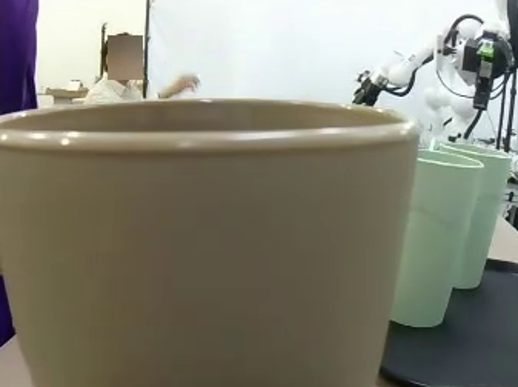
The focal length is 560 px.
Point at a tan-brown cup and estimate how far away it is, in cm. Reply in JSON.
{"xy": [199, 251], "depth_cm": 6.3}
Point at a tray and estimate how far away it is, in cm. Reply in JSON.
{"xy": [514, 340], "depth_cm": 46.2}
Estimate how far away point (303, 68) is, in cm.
321.6
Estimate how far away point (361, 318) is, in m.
0.08
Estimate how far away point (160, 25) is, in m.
3.24
